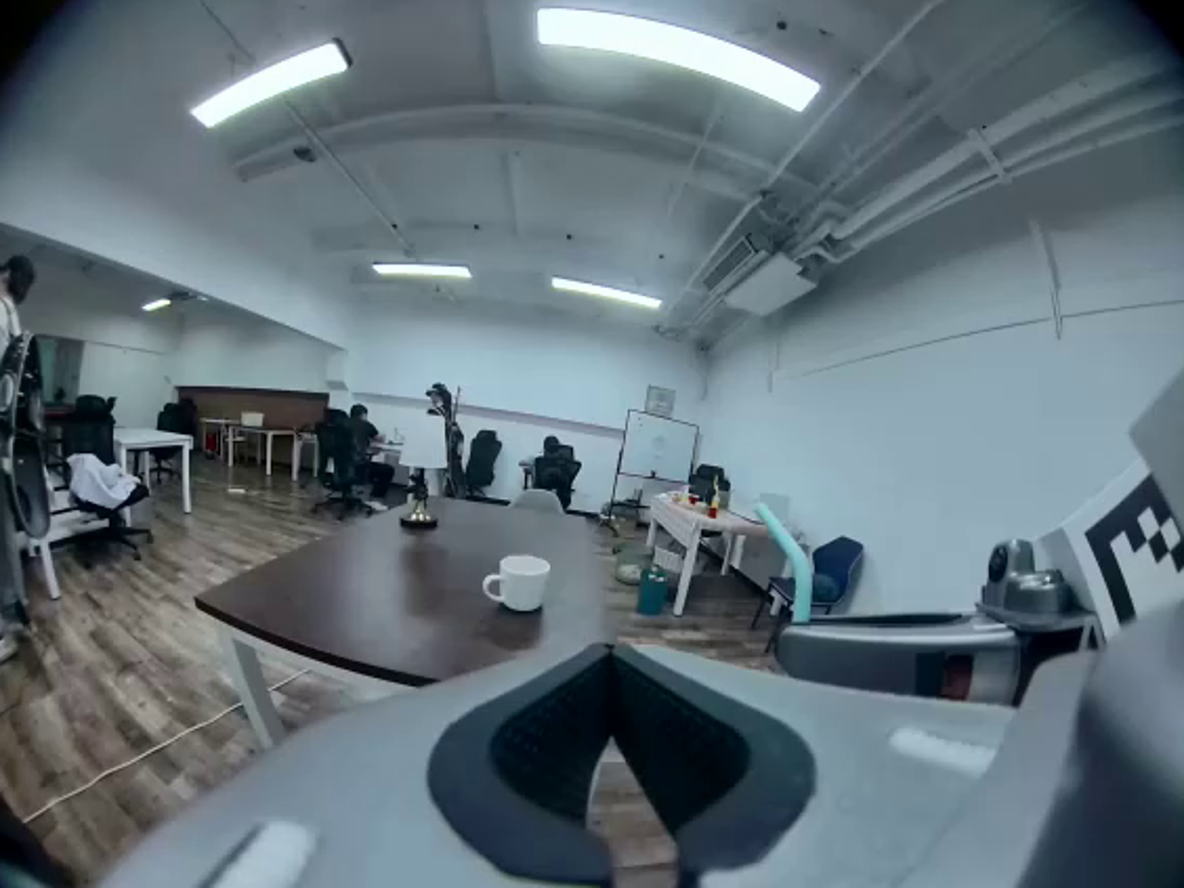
Is the breadth of the cup at (523, 576) smaller than 2 inches?
a. Yes
b. No
b
What distance separates the cup at (523, 576) from the camera?
a. 10 inches
b. 5 inches
c. 22 inches
c
